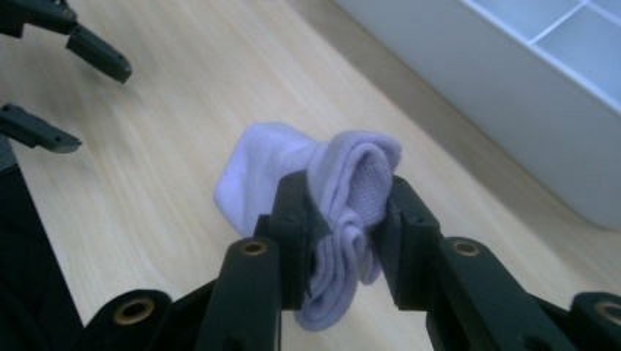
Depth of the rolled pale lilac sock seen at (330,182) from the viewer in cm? ~8.6 cm
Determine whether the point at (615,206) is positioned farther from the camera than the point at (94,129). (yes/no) No
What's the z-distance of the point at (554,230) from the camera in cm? ~19.3 cm
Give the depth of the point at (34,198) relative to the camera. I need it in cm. ~21.7 cm
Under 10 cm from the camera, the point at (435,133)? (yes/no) No
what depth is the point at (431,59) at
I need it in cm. ~21.0 cm
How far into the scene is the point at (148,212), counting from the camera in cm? ~20.9 cm
